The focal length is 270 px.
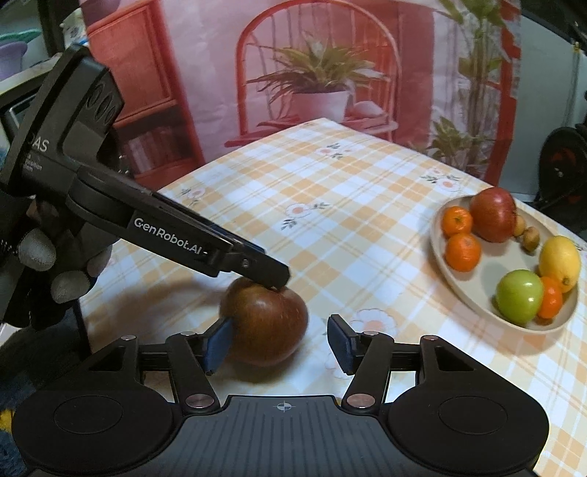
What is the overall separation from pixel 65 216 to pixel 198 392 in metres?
0.137

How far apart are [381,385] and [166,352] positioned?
6.8 centimetres

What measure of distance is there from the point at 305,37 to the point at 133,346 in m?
0.670

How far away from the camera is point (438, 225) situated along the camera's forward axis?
0.256m

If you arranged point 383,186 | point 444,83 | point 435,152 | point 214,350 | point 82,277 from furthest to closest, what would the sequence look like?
point 435,152 > point 444,83 > point 383,186 > point 82,277 > point 214,350

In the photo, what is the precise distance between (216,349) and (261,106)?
63.6 centimetres

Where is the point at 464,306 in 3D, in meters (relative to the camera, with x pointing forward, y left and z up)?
(0.206, -0.167, -0.045)

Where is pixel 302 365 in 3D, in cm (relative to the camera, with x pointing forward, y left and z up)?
(19.7, -1.6, -8.3)

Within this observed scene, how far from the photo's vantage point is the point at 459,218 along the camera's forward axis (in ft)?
0.785

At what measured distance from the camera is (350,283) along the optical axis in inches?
9.69

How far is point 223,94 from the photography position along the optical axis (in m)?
0.562

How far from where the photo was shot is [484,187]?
0.337 meters

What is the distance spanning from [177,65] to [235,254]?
1.945 ft

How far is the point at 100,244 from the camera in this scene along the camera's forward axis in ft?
0.468

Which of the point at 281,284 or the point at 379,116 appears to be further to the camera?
the point at 379,116

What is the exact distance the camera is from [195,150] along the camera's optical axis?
0.648 m

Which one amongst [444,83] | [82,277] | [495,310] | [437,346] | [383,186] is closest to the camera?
[437,346]

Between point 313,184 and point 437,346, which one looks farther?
point 313,184

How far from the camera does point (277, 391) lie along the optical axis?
0.604 feet

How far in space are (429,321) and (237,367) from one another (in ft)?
0.535

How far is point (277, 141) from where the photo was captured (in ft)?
1.666

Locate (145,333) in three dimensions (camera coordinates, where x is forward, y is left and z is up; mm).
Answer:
(234, 130, -74)

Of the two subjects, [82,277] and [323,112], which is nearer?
[82,277]
